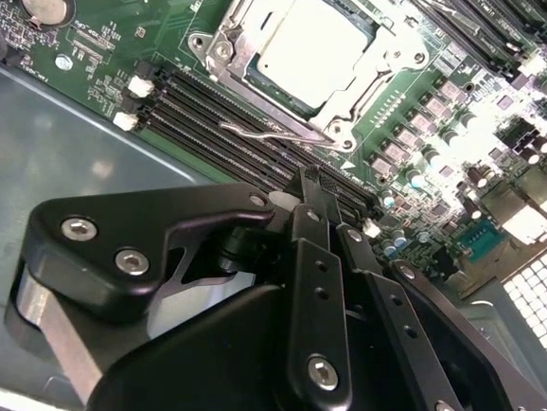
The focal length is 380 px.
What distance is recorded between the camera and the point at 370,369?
7.8 cm

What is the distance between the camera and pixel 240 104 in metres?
0.199

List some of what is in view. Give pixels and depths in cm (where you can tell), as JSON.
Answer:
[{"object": "thin wire locking lever", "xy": [263, 134]}, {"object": "cpu cover", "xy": [354, 109], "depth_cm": 19.3}]

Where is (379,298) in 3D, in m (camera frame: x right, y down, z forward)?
(0.027, 0.023, 0.093)

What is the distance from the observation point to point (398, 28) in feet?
0.576

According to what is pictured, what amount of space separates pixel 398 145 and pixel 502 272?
98 mm

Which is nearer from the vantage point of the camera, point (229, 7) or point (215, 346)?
point (215, 346)

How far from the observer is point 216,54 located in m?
0.180

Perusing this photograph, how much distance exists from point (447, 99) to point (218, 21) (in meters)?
0.121

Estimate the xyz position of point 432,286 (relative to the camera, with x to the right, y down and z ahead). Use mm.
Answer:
(51, 26, 118)

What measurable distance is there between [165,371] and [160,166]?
0.534 feet

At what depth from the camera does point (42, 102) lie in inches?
7.61

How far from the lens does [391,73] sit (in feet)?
0.602

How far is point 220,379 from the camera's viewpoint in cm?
6.3

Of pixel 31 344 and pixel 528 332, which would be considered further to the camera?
pixel 528 332

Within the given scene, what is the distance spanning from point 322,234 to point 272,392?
58 millimetres

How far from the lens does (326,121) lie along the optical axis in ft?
0.642

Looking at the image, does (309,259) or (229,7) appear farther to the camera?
(229,7)
